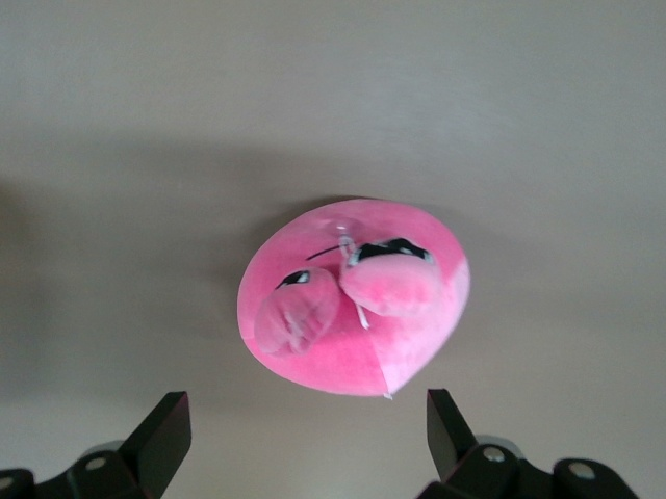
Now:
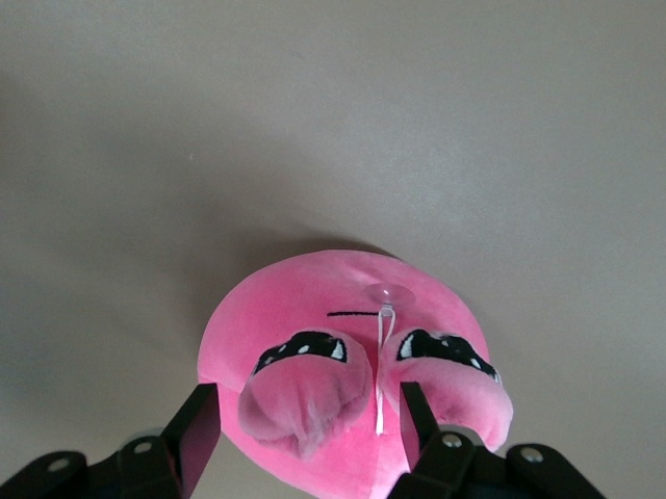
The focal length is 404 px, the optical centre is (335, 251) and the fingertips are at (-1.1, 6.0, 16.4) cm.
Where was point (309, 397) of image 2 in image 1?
[285, 311]
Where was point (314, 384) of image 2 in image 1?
[287, 302]
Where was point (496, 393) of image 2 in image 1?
[420, 265]
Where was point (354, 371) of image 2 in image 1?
[314, 286]
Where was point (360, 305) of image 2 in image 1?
[329, 243]
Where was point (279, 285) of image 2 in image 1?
[269, 253]
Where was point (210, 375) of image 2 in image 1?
[248, 335]
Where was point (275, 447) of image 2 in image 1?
[283, 354]
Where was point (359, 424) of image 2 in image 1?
[350, 327]
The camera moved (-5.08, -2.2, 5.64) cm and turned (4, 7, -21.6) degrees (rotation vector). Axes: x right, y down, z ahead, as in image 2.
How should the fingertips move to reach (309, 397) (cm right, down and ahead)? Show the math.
Same point in image 1: (285, 311)
Lens distortion: small
Without the rotation = (285, 311) rotated by (-4, -7, 21.6) degrees = (209, 308)
Shift in x = 209 - 309 = -100 px
Pixels from centre = 209 - 335 = -126 px
Depth = (focal length × move right - pixels from centre × move ahead) / shift = (404 × (-5.08) - (-126) × 5.64) / (-100) = (-2052.32 - (-710.64)) / (-100) = -1341.68 / (-100) = 13.4 cm
Right of the camera = (x - centre x) × depth / focal length = (309 - 335) × 13.4 / 404 = -0.9 cm
Down from the camera = (y - centre y) × depth / focal length = (397 - 251) × 13.4 / 404 = 4.8 cm
From the fingertips = (right, down, depth) - fingertips = (-0.9, 4.8, 13.4) - (-1.1, 6.0, 16.4) = (0.2, -1.2, -3.0) cm
Between the fingers? maybe
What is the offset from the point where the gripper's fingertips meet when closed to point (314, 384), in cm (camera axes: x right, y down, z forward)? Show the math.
Same point in image 1: (287, 302)
Lens distortion: small
Without the rotation = (287, 302) rotated by (-4, -7, 21.6) degrees = (215, 300)
Shift in x = 215 - 314 = -99 px
Pixels from centre = 215 - 335 = -120 px
Depth = (focal length × move right - pixels from centre × move ahead) / shift = (404 × (-5.08) - (-120) × 5.64) / (-99) = (-2052.32 - (-676.8)) / (-99) = -1375.52 / (-99) = 13.9 cm
Right of the camera = (x - centre x) × depth / focal length = (314 - 335) × 13.9 / 404 = -0.7 cm
Down from the camera = (y - centre y) × depth / focal length = (384 - 251) × 13.9 / 404 = 4.6 cm
From the fingertips = (right, down, depth) - fingertips = (-0.7, 4.6, 13.9) - (-1.1, 6.0, 16.4) = (0.4, -1.4, -2.5) cm
Between the fingers? maybe
